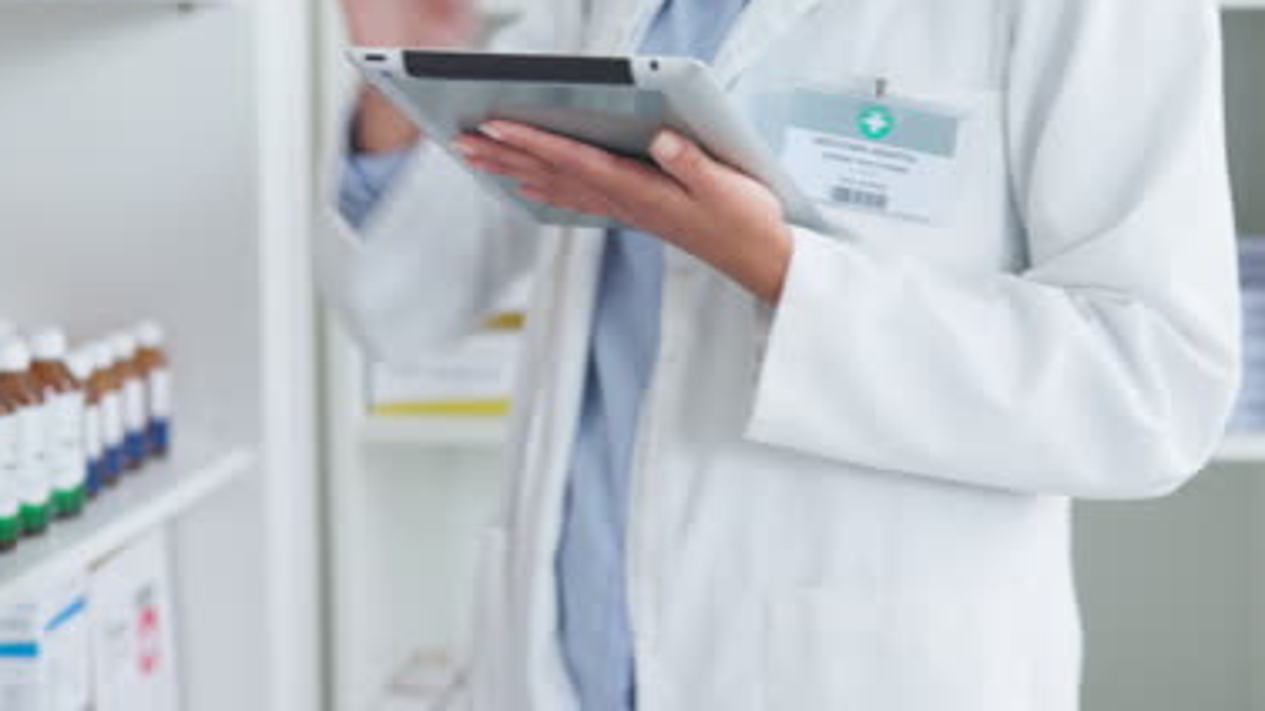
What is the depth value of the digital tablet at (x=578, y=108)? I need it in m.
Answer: 1.41
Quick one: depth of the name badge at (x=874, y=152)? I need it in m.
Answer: 1.52
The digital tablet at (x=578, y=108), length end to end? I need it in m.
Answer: 0.24
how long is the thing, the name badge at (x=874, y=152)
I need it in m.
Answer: 0.09
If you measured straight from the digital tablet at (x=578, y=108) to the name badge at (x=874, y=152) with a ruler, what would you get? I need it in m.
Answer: 0.19
